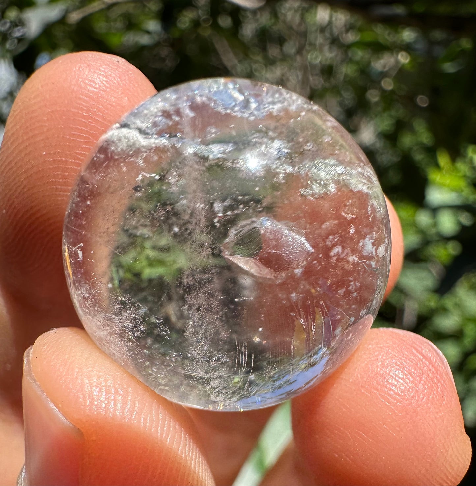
What distance separates the clear quartz sphere @ <226, 243> from the camera, in mm? Roughly is fine.
=> Approx. 70 millimetres.
How much is the width of the clear quartz sphere @ <226, 243>, in mm? Roughly is fine.
=> Approx. 32 millimetres.
